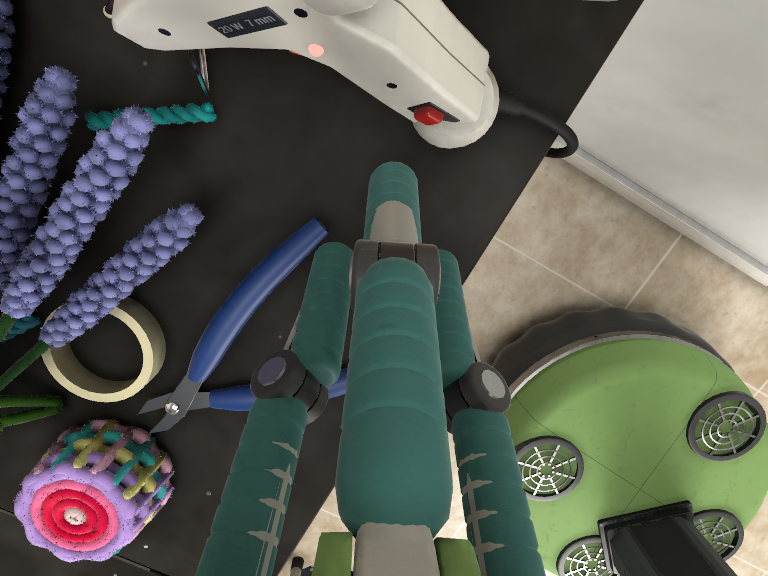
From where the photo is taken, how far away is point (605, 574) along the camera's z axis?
87.5cm

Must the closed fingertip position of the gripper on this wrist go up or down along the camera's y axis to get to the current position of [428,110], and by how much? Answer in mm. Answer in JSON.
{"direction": "up", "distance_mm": 48}

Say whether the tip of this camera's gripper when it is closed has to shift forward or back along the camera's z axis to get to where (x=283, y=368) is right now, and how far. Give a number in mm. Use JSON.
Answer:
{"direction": "back", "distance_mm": 26}

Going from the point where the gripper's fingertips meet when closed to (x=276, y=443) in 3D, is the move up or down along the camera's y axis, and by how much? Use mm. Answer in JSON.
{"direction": "down", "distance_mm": 42}

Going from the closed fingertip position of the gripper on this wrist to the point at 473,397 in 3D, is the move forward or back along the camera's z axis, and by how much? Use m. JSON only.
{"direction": "back", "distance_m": 0.026}

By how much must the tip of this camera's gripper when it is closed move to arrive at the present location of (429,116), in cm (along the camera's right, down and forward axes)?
(1.3, -4.7, 0.9)

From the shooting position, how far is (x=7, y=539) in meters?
0.221

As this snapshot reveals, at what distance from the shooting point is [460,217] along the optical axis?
17.7 cm

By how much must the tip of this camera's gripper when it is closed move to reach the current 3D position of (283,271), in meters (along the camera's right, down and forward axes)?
(-0.041, 0.002, 0.045)

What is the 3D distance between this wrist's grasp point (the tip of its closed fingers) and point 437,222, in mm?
54

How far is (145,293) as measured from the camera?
0.609 ft

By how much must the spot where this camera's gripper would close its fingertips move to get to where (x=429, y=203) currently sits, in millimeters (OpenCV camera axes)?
(17, -26, 45)

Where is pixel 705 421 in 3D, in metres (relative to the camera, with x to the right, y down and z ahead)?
(0.564, 0.234, 0.770)

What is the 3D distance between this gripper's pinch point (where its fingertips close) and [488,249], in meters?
0.835

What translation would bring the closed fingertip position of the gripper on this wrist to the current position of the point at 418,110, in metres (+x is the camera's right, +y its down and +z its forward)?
(0.010, -0.049, 0.011)

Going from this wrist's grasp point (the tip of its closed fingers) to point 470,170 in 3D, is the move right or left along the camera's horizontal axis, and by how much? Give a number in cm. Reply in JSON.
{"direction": "right", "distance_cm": 3.3}

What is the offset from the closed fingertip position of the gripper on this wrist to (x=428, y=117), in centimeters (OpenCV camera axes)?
(1.3, -4.6, 1.0)
